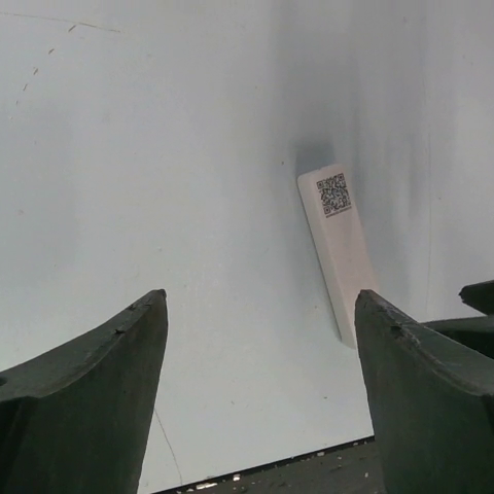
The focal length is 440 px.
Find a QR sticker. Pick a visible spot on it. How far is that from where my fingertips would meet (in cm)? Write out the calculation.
Where the fingertips would meet: pixel (262, 304), depth ≈ 14.9 cm
QR sticker: pixel (331, 185), depth ≈ 34.1 cm
Ahead = object depth − fingertip depth = 34.1 − 14.9 = 19.2 cm
Right of the fingertips ≈ 5.2 cm
Down from the fingertips ≈ -6.7 cm
Straight-line distance = √(ahead² + right² + down²) = √(19.2² + 5.2² + (-6.7)²) = 21.0 cm
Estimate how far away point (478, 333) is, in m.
0.252
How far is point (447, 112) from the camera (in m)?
0.414
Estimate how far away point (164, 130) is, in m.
0.295
